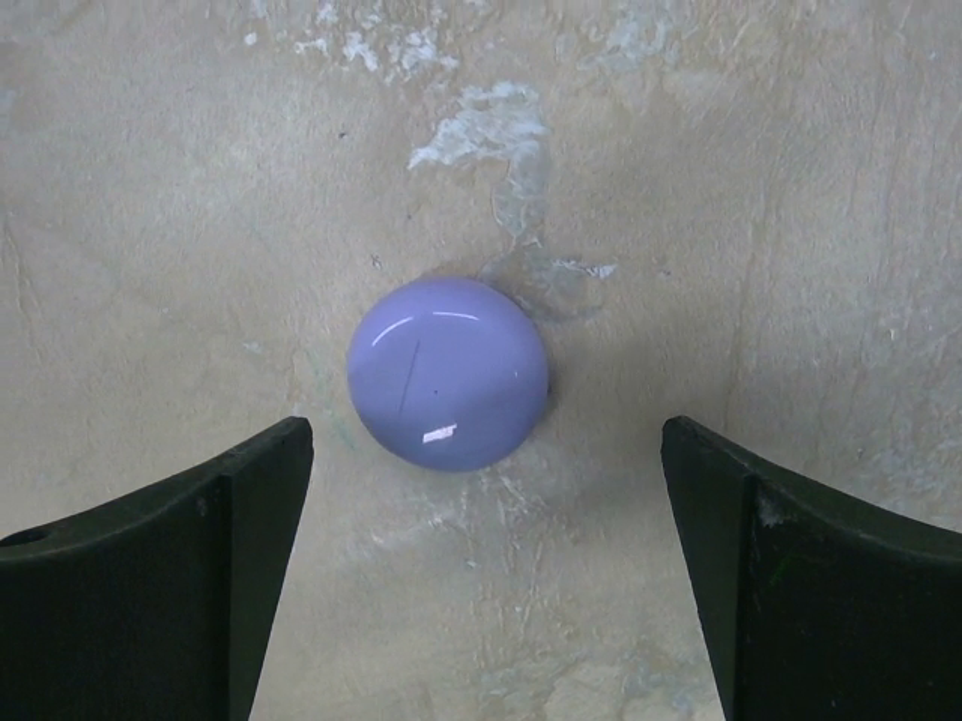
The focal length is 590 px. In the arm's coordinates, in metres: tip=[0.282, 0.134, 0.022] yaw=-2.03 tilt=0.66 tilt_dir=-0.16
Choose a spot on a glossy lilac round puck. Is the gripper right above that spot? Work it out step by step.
Glossy lilac round puck: pixel (447, 373)
Where the gripper would land: (486, 431)
Gap right in the image ≈ -0.006 m
Gap up in the image ≈ 0.018 m
Image right, in the arm's axes = (cos(yaw), sin(yaw)) = (cos(-2.03), sin(-2.03)) = (-0.443, -0.896)
Image up, in the arm's axes = (-sin(yaw), cos(yaw)) = (0.896, -0.443)
Move = gap right × image right + gap up × image up = -0.006 × (-0.443, -0.896) + 0.018 × (0.896, -0.443) = (0.019, -0.003) m
Goal = tip + move = (0.282, 0.134) + (0.019, -0.003) = (0.301, 0.131) m
Distance to move = √(0.019² + (-0.003)²) = 0.019 m
Lined up (within 0.02 m)? 0.019 < 0.02, so yes
